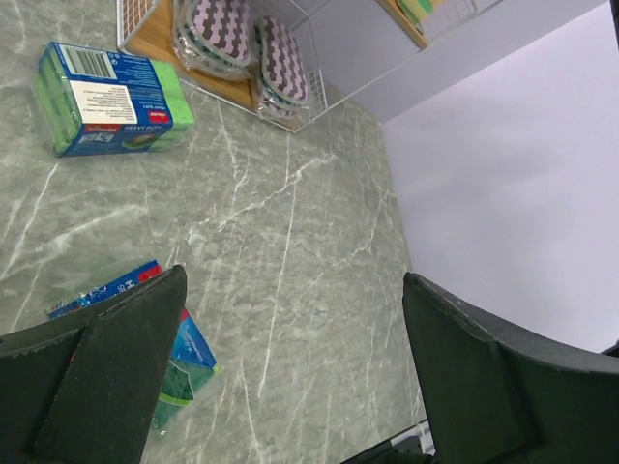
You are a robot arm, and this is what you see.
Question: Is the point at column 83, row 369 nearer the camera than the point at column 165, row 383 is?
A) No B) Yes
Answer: B

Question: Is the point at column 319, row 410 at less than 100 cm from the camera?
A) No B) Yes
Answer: B

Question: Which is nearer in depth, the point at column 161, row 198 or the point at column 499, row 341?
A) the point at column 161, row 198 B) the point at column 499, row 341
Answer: B

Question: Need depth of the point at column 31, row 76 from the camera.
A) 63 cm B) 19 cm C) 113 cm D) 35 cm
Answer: D

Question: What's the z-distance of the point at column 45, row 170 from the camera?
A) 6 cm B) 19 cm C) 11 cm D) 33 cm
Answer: D

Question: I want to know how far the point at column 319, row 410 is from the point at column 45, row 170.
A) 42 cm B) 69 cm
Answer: A

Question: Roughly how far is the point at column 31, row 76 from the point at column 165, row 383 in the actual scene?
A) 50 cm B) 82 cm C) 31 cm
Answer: C

